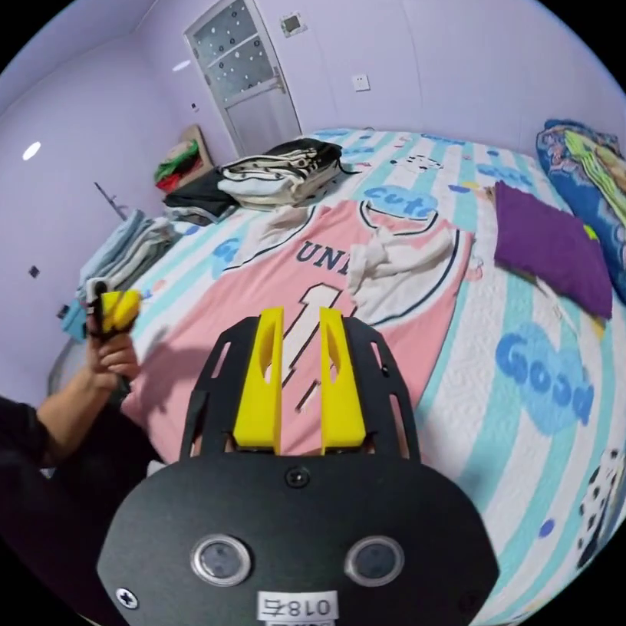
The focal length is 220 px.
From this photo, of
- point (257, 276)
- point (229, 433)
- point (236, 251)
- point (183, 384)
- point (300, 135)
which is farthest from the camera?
point (300, 135)

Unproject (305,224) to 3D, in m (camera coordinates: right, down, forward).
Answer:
(-0.015, -0.192, 0.448)

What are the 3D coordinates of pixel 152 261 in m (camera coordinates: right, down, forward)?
(-0.478, -0.152, 0.527)

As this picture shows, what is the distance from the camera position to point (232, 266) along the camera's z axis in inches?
16.11

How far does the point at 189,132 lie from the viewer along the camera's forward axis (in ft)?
4.800

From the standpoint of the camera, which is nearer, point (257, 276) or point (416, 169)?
point (257, 276)

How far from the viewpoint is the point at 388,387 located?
0.248ft

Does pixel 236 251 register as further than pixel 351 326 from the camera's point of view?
Yes

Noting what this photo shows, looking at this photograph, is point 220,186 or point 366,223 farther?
point 220,186

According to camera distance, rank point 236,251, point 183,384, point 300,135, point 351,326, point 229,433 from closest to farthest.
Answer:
point 229,433 < point 351,326 < point 183,384 < point 236,251 < point 300,135

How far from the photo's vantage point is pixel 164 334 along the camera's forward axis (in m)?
0.353

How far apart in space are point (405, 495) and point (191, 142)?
2.547m

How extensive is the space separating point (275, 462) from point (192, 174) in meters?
2.303

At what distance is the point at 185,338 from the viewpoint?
0.336m

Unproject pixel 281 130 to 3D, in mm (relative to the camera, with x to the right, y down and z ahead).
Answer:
(-208, -1267, 1181)

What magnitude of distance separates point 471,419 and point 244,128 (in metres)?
2.054

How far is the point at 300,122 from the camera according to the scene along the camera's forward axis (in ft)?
3.497

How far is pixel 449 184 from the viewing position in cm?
46.0

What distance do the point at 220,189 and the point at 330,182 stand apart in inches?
12.76

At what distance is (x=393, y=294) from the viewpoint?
302mm

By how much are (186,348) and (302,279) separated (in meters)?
0.232

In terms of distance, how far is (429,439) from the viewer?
189 mm

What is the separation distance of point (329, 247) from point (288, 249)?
0.079m
